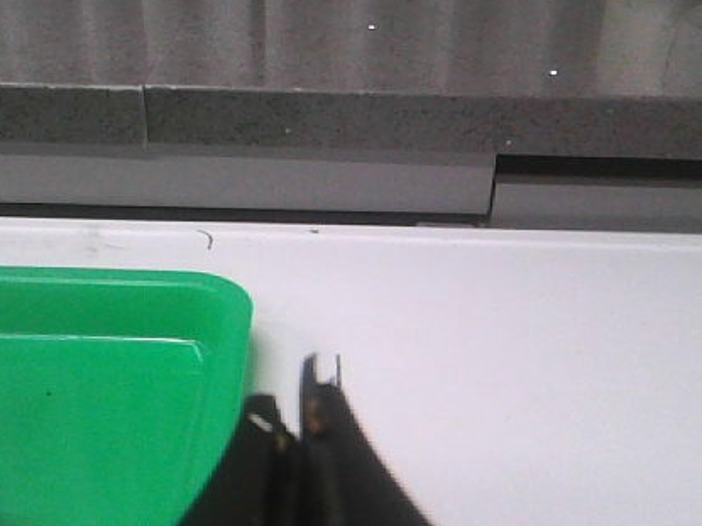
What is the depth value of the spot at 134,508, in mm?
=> 328
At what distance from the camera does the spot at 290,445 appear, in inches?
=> 3.8
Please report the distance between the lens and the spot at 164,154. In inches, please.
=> 21.0
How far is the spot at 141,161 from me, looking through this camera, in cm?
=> 53.4
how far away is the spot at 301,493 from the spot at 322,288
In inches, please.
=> 15.4
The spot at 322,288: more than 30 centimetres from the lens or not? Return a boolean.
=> True
